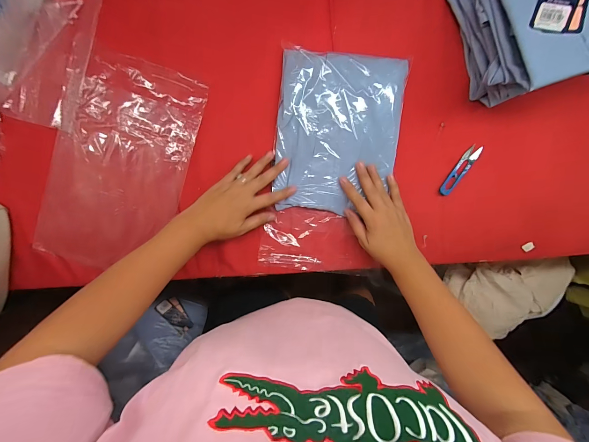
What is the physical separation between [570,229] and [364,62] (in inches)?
18.99

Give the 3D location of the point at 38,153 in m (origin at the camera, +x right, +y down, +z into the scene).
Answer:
(-0.442, -0.117, 0.464)

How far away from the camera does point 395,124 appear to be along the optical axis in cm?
45.6

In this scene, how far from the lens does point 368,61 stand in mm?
432

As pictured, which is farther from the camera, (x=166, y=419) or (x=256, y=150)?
(x=256, y=150)

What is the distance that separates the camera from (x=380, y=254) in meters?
0.447

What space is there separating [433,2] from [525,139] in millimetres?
287

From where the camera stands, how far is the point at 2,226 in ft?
1.555

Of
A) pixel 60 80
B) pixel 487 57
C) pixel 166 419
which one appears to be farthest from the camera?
pixel 60 80

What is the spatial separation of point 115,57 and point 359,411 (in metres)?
0.601

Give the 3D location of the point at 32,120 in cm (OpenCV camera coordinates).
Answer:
(-45.4, -17.5, 46.6)

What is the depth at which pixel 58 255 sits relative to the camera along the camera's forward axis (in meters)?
0.493

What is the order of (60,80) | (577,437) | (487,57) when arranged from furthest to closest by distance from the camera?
(577,437), (60,80), (487,57)

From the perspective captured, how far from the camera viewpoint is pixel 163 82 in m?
0.457

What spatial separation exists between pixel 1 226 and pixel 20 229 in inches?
1.02

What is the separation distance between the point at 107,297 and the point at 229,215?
193mm

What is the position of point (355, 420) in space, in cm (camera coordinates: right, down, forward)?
(4.7, 15.4, 21.1)

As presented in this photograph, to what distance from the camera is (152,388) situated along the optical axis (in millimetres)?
249

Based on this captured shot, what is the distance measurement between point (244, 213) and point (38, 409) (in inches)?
12.15

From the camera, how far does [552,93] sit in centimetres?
46.9

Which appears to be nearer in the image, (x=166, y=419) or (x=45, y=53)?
(x=166, y=419)

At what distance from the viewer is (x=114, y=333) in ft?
1.046

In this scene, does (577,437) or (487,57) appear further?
(577,437)
